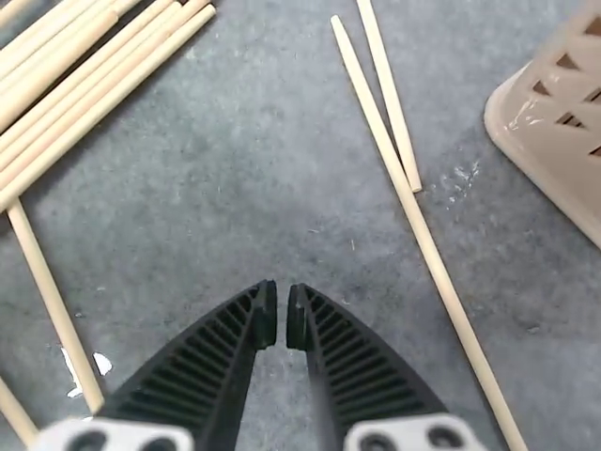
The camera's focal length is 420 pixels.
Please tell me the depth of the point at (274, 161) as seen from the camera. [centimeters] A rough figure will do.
It's 18 cm away.
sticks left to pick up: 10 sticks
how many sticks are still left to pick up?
there are 10 sticks left to pick up.
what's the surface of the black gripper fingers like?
they have a row of ridges running along them.
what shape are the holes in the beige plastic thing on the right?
the ones you can see look roughly triangular.
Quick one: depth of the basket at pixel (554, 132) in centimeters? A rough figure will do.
Estimated at 16 cm.
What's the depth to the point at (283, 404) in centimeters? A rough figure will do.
It's roughly 16 cm from the lens.
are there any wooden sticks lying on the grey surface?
yes, there are several pale wooden sticks on it.
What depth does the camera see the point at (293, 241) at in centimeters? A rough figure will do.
Close to 17 cm.
